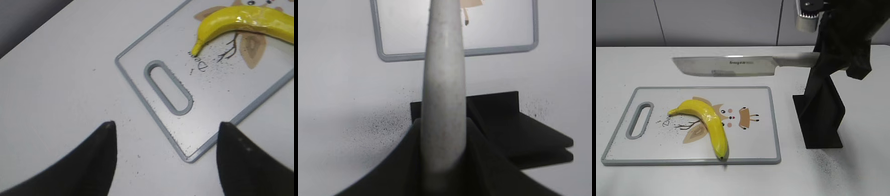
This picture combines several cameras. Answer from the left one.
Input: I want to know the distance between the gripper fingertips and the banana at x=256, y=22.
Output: 30.3 centimetres
